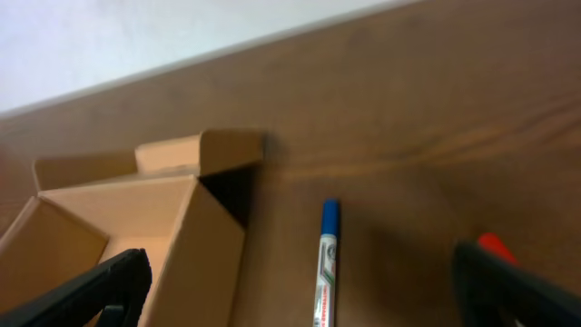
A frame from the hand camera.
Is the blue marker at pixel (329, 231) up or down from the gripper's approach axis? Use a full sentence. In the gripper's own frame, the vertical direction toward the blue marker at pixel (329, 231) is down.
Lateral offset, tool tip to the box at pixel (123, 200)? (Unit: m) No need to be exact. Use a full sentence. Measured left/right from the fingertips, the box at pixel (123, 200) sits 0.16 metres to the left.
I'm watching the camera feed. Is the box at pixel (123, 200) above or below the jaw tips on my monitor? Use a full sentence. In the photo, the box at pixel (123, 200) is above the jaw tips.
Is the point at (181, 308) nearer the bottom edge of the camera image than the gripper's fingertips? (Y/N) Y.
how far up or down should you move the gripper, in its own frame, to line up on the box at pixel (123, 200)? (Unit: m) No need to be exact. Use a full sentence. In the gripper's frame, the vertical correction needed to align with the box at pixel (123, 200) is 0.08 metres down.
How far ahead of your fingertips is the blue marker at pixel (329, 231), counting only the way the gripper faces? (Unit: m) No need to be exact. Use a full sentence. To be level with the blue marker at pixel (329, 231), the gripper must still advance 0.14 metres.
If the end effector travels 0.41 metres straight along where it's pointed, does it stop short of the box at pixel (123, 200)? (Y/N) N
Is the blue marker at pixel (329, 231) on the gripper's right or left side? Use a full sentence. The blue marker at pixel (329, 231) lies to the gripper's right.
